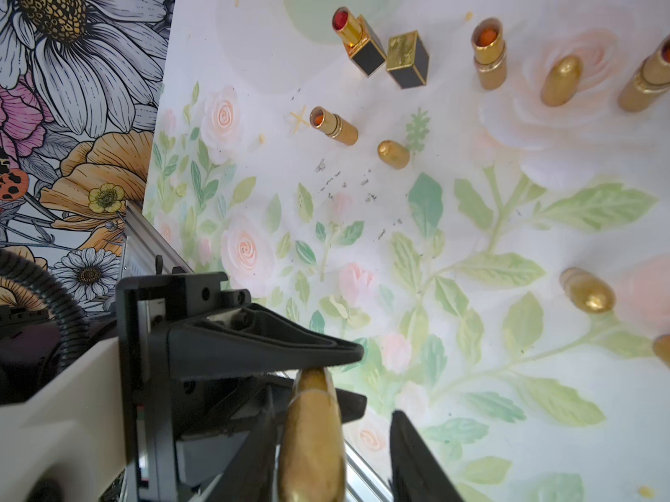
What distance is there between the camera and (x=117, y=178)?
546mm

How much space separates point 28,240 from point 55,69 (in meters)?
0.272

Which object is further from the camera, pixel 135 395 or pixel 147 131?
pixel 147 131

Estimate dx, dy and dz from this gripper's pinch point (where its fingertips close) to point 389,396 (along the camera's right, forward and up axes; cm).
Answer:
(5.7, 19.8, -8.9)

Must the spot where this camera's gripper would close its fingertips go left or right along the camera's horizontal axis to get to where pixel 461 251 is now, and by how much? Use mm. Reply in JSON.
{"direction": "right", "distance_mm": 110}

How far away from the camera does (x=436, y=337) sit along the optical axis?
0.261 m

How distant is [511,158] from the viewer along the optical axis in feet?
0.730

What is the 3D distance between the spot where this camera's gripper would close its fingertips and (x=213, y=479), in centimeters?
6.7

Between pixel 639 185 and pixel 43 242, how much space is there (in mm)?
794

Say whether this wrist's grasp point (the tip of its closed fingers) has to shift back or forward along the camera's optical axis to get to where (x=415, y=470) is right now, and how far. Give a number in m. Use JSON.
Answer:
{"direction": "back", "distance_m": 0.027}

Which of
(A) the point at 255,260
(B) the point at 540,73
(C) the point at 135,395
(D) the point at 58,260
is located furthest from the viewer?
(D) the point at 58,260

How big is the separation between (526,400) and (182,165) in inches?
20.86

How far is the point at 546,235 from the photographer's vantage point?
213mm

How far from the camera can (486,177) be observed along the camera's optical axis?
0.762 feet

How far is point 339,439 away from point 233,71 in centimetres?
43.2

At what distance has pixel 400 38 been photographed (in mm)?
227

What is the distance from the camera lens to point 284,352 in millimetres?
119

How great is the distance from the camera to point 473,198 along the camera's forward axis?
23.8 centimetres

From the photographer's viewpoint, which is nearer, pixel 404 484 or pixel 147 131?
pixel 404 484

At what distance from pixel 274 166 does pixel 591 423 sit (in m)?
0.375

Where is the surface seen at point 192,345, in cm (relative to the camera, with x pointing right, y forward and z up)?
(-5.8, 11.3, -3.6)

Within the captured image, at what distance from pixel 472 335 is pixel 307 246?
193mm

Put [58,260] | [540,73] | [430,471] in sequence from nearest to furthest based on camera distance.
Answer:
[430,471] → [540,73] → [58,260]

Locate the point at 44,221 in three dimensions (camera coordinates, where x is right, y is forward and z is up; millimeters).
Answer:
(-513, 492, 49)

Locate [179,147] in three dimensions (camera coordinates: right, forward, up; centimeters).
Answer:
(-25.6, 46.4, 15.7)

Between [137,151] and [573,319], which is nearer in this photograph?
[573,319]

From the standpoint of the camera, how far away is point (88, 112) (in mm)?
472
